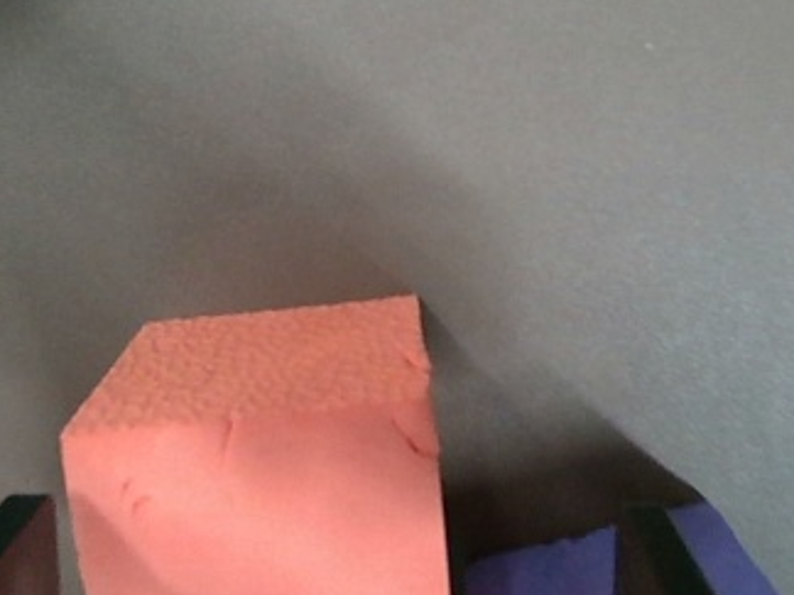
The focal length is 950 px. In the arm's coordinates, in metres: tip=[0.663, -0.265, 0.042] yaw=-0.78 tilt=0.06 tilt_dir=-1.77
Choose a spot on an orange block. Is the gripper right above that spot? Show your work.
Orange block: pixel (260, 539)
Spot straight below the gripper: (337, 553)
Error right in the picture ≈ -0.011 m
Error up in the picture ≈ 0.010 m
Picture right, in the arm's axes = (cos(yaw), sin(yaw)) = (cos(-0.78), sin(-0.78)) = (0.711, -0.703)
Picture up, in the arm's axes = (-sin(yaw), cos(yaw)) = (0.703, 0.711)
Move = error right * picture right + error up * picture up = -0.011 * (0.711, -0.703) + 0.010 * (0.703, 0.711) = (-0.001, 0.015) m
Goal = tip + move = (0.663, -0.265) + (-0.001, 0.015) = (0.662, -0.250) m
Distance to move = sqrt((-0.001)^2 + 0.015^2) = 0.015 m
Lined up (within 0.02 m)? 0.015 < 0.02, so yes
